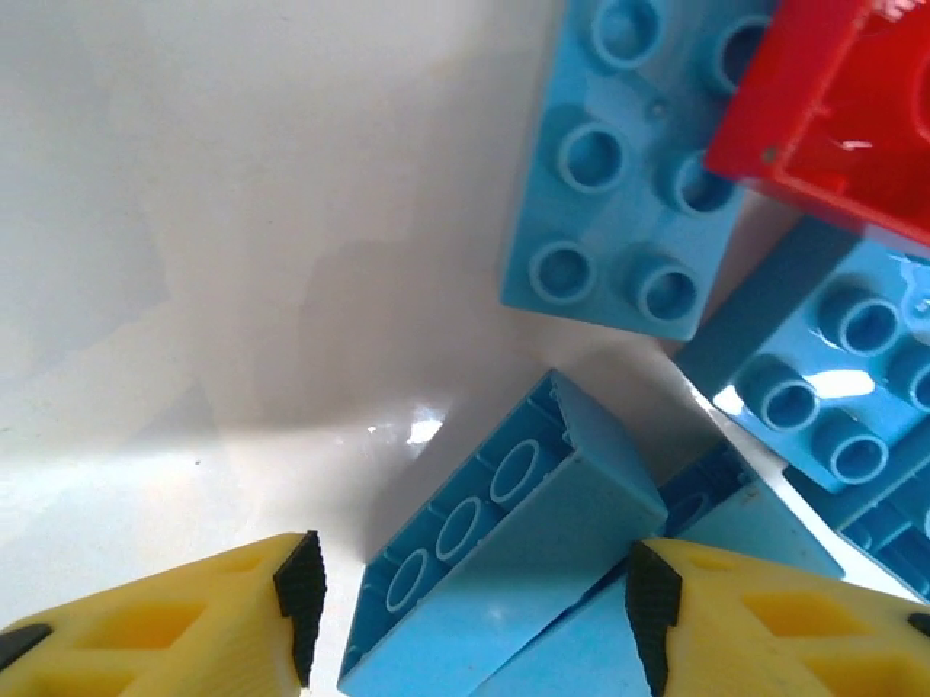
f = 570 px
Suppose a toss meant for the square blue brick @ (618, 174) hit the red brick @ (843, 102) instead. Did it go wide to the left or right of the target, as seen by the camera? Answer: right
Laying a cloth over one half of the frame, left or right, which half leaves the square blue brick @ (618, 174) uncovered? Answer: left
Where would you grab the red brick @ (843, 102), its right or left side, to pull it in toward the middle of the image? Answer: left
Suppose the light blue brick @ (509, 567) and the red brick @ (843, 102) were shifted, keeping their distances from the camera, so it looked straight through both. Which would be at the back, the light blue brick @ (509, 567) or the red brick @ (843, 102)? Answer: the light blue brick
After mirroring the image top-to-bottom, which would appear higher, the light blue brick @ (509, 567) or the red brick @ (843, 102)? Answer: the light blue brick
